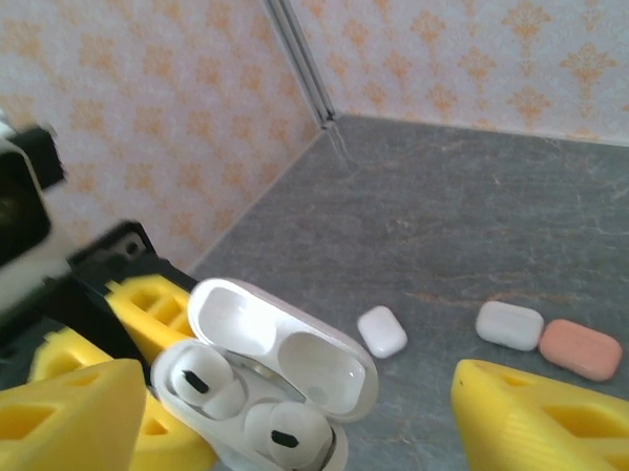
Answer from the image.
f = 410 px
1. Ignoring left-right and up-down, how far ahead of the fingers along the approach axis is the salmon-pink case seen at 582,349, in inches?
8.4 in.
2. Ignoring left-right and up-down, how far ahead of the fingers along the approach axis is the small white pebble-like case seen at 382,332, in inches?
11.7 in.
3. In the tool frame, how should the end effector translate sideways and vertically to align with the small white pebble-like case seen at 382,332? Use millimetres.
Right: 97 mm and down: 241 mm.
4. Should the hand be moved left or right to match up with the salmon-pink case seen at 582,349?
Right.
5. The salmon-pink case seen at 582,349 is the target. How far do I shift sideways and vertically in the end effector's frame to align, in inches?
Right: 10.2 in and down: 7.6 in.
